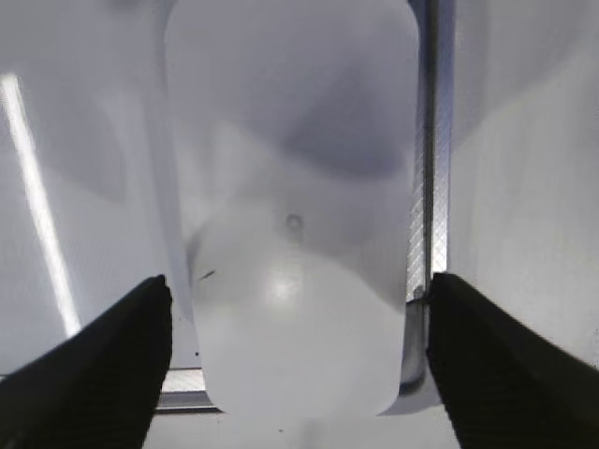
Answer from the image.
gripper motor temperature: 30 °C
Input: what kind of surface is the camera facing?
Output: A smooth, shiny, greyish surface
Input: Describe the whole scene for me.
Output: A long, pale grey panel with rounded corners fills the middle of the view, with a few small dark marks on it and shadows across its glossy surface. A metallic-looking strip runs along its right side, and a bright streak of light shows on the left. Two dark, out-of-focus gripper fingers reach in from the bottom corners.
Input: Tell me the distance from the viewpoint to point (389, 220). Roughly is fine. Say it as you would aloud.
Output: Twelve centimetres
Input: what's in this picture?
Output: A close-up of a pale, glossy panel with rounded corners, with two dark blurry gripper fingers at the lower left and right.
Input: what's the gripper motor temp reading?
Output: 30 °C
